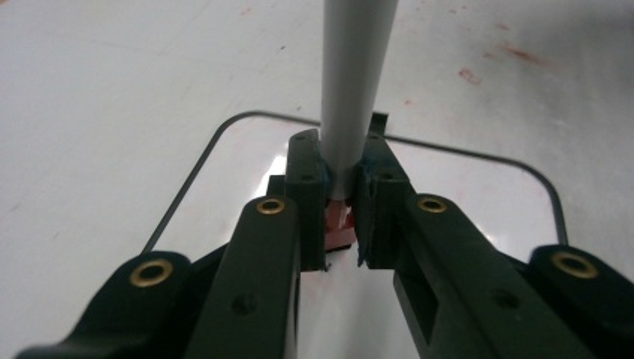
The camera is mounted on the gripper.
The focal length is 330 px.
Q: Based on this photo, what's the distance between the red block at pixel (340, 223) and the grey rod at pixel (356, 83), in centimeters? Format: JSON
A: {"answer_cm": 4.8}
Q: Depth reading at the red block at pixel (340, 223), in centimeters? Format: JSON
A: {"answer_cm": 10.3}
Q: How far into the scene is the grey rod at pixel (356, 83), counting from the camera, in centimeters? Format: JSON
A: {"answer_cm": 7.0}
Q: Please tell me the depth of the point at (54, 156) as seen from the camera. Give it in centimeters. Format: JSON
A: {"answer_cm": 16.2}
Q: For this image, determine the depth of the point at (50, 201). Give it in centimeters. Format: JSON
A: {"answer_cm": 14.7}
